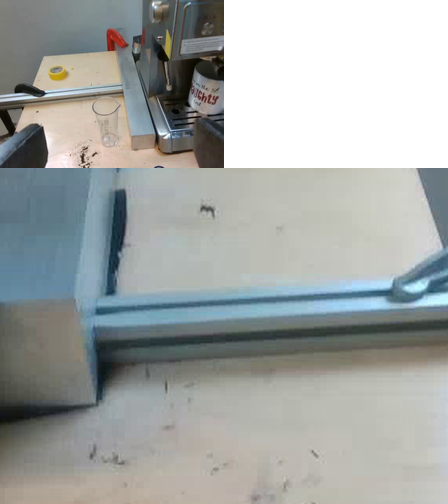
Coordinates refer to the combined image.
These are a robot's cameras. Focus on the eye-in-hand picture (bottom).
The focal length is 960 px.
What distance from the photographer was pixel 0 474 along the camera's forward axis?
0.516 meters

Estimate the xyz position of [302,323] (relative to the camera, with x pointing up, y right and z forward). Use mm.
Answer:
(7, 46, 565)

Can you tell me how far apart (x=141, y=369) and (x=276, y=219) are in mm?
181

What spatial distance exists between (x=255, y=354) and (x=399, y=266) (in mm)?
129

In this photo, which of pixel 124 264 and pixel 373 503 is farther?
pixel 124 264

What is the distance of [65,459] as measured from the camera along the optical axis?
52.2 cm

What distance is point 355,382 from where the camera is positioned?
55.5 cm

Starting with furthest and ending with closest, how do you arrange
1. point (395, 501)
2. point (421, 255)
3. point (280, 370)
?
point (421, 255) → point (280, 370) → point (395, 501)

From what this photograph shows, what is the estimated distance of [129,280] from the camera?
2.128ft

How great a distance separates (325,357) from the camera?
0.572 meters

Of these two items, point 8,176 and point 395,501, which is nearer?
point 395,501

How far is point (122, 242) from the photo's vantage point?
0.684 m

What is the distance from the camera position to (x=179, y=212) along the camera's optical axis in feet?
2.335

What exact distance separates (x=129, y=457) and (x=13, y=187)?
0.194 m

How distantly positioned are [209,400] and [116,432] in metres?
0.056

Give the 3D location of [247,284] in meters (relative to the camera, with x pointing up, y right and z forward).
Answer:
(0.035, 0.015, 0.637)

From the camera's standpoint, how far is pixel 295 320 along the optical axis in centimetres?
56.3

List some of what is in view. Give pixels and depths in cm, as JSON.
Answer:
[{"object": "metal block", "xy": [19, 246], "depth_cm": 54.6}]
